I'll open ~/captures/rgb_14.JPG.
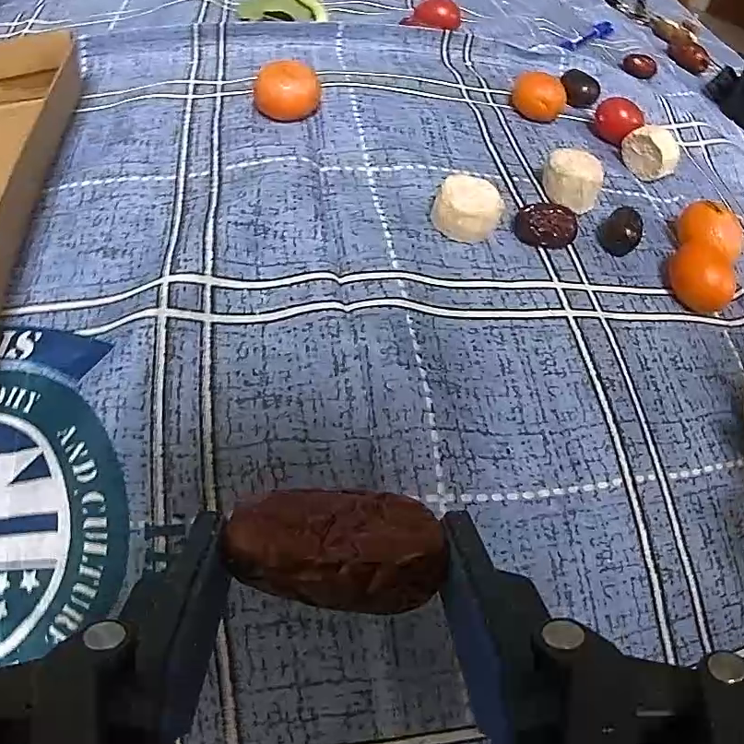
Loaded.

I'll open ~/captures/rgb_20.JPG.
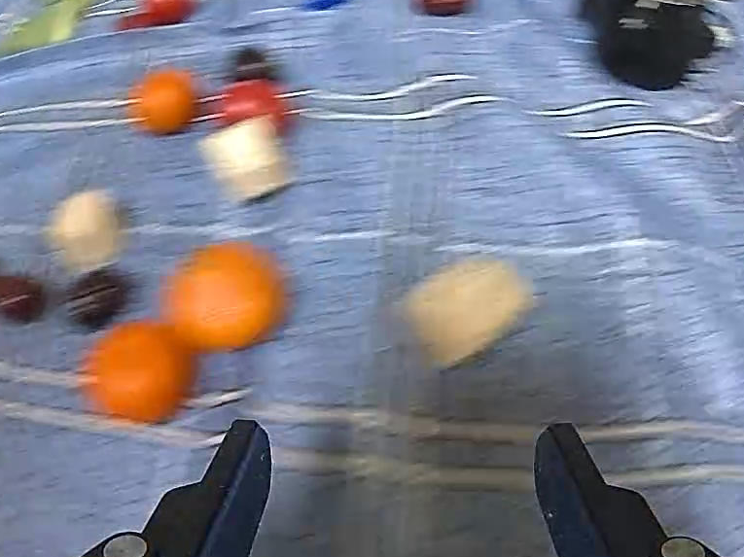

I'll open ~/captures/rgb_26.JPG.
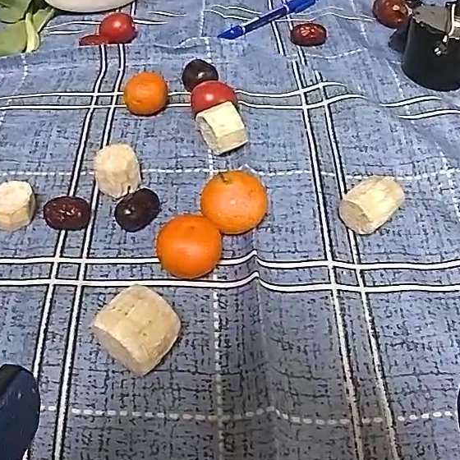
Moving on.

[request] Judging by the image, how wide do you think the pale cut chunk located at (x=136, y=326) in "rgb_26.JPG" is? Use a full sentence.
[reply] For the pale cut chunk located at (x=136, y=326) in "rgb_26.JPG", the width is 0.035 metres.
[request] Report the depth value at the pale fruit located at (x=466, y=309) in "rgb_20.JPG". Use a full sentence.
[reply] The pale fruit located at (x=466, y=309) in "rgb_20.JPG" appears at a camera distance of 0.171 metres.
